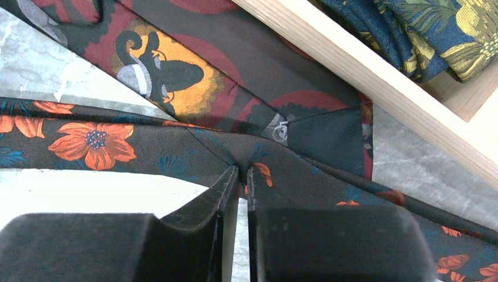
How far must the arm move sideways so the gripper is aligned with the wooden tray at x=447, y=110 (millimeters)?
right by 89

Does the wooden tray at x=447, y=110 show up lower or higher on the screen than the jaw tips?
higher

